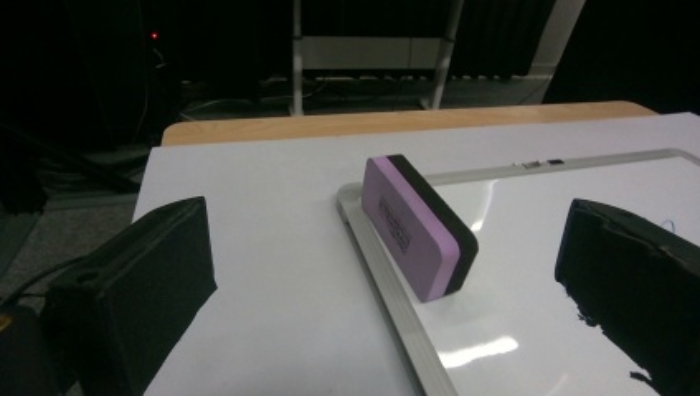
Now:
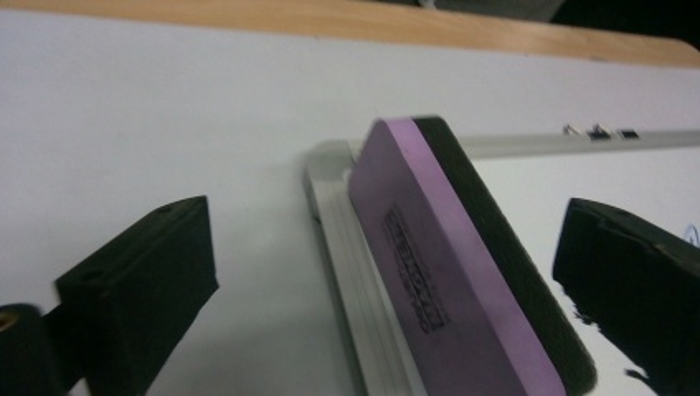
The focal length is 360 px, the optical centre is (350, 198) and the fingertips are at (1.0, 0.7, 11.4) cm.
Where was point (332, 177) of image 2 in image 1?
[353, 199]
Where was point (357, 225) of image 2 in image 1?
[368, 220]
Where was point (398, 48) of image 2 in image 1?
[390, 135]
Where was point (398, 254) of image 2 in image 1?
[387, 220]
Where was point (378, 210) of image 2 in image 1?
[375, 202]
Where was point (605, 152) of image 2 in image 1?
[537, 173]
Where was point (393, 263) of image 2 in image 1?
[386, 227]
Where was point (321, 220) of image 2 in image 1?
[349, 223]
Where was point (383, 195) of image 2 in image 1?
[376, 193]
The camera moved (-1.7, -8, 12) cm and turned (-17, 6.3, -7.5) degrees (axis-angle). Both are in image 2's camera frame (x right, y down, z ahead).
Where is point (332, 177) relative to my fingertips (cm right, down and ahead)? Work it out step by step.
In image 1: (353, 199)
Lens distortion: small
Without the rotation = (353, 199) rotated by (17, -6.3, 7.5) degrees = (319, 87)
Parallax in y = 87 - 177 = -90 px
Pixels from centre = 87 - 198 = -111 px
Depth = (focal length * move down - pixels from centre * move ahead) / parallax = (360 * (-8) - (-111) * 12) / (-90) = (-2880 - (-1332)) / (-90) = -1548 / (-90) = 17.2 cm
Right of the camera = (x - centre x) * depth / focal length = (332 - 350) * 17.2 / 360 = -0.9 cm
Down from the camera = (y - centre y) * depth / focal length = (177 - 198) * 17.2 / 360 = -1.0 cm
Offset = (right, down, depth) - fingertips = (-0.9, -1.0, 17.2) - (1.0, 0.7, 11.4) = (-1.9, -1.7, 5.8) cm
Is that point where the fingertips would close? no
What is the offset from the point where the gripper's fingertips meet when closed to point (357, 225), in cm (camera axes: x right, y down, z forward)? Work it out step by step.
In image 1: (368, 220)
Lens distortion: small
Without the rotation = (368, 220) rotated by (17, -6.3, 7.5) degrees = (332, 111)
Parallax in y = 111 - 225 = -114 px
Pixels from centre = 111 - 198 = -87 px
Depth = (focal length * move down - pixels from centre * move ahead) / parallax = (360 * (-8) - (-87) * 12) / (-114) = (-2880 - (-1044)) / (-114) = -1836 / (-114) = 16.1 cm
Right of the camera = (x - centre x) * depth / focal length = (357 - 350) * 16.1 / 360 = 0.3 cm
Down from the camera = (y - centre y) * depth / focal length = (225 - 198) * 16.1 / 360 = 1.2 cm
Offset = (right, down, depth) - fingertips = (0.3, 1.2, 16.1) - (1.0, 0.7, 11.4) = (-0.7, 0.5, 4.7) cm
Is that point where the fingertips would close? no
